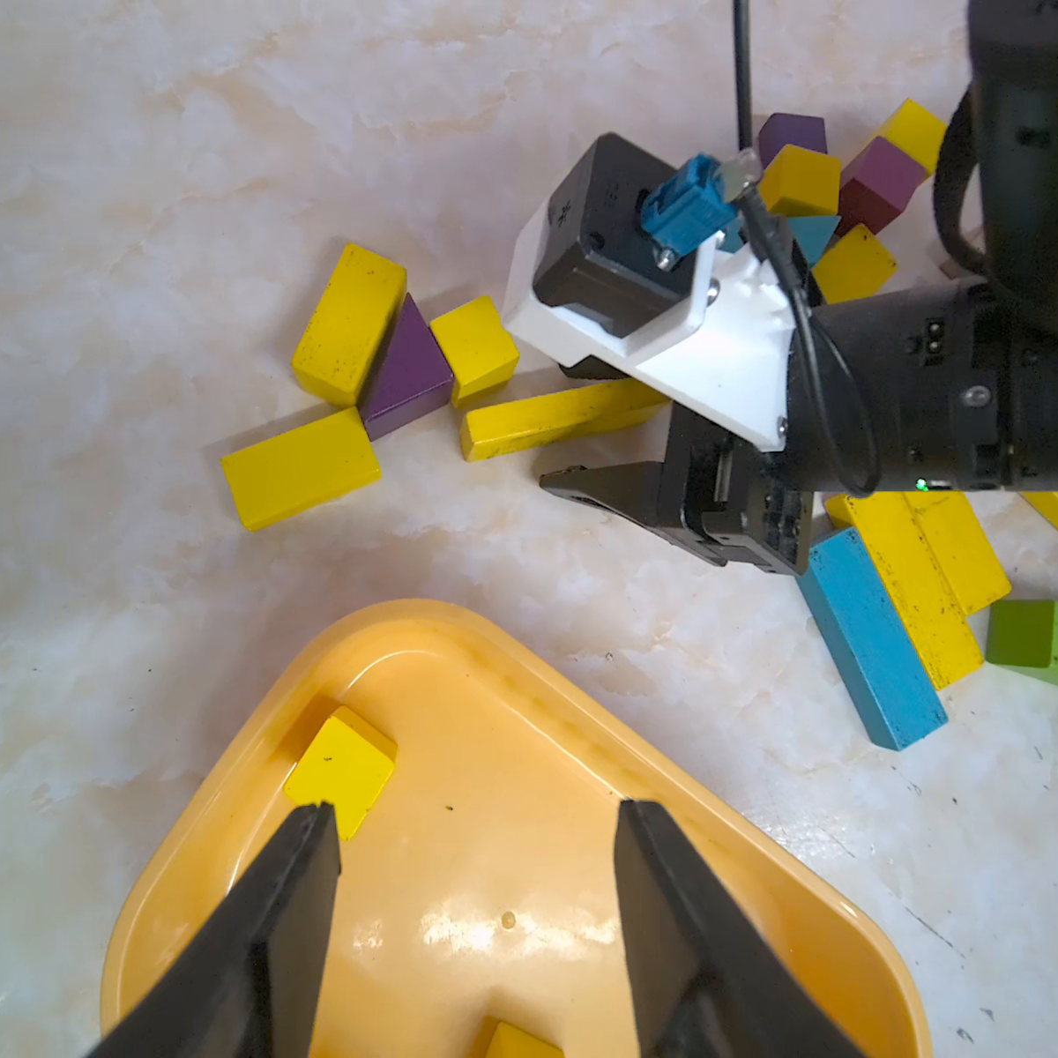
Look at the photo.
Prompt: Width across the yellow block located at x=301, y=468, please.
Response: 3.1 centimetres.

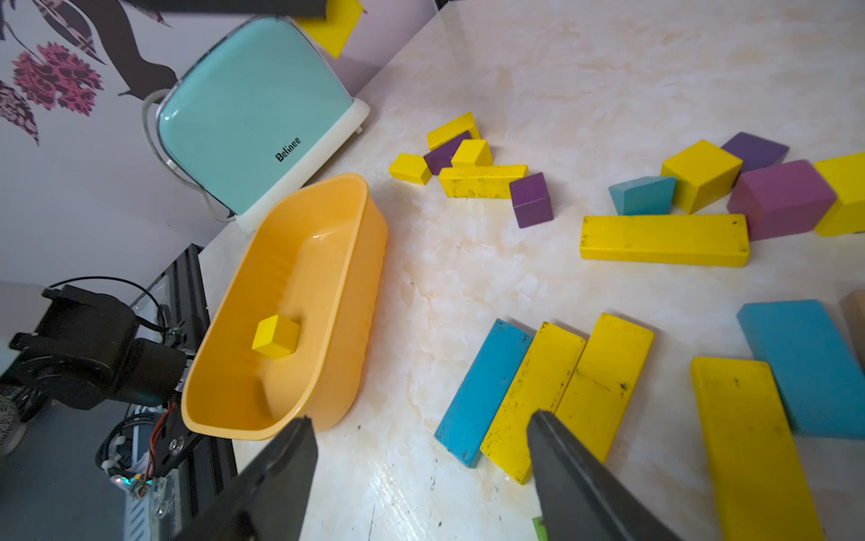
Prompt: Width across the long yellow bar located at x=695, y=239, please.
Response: 3.1 centimetres.

